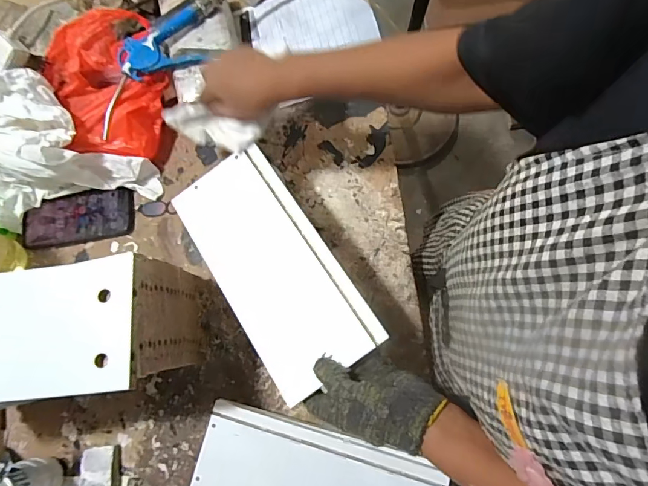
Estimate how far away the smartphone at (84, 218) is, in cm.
66.1
